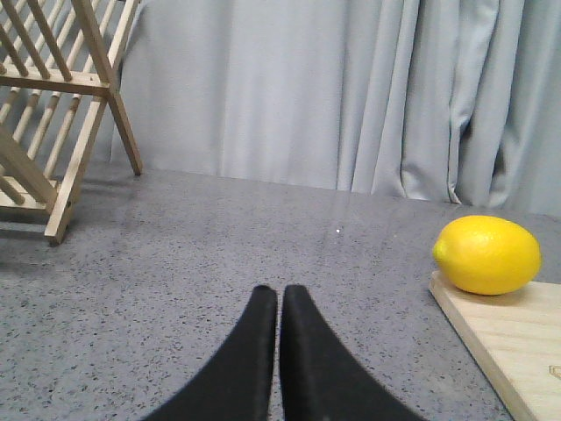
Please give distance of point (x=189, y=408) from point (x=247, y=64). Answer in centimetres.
67.6 cm
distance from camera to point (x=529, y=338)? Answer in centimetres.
30.3 cm
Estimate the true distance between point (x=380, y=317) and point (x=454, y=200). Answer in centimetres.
43.2 cm
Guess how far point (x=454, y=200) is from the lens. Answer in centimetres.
71.4 cm
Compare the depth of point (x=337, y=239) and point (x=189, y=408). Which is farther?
Point (x=337, y=239)
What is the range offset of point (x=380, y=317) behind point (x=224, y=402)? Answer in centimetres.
27.9 cm
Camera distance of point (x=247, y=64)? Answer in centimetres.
69.5 cm
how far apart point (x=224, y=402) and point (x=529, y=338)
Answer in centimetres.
30.7 cm
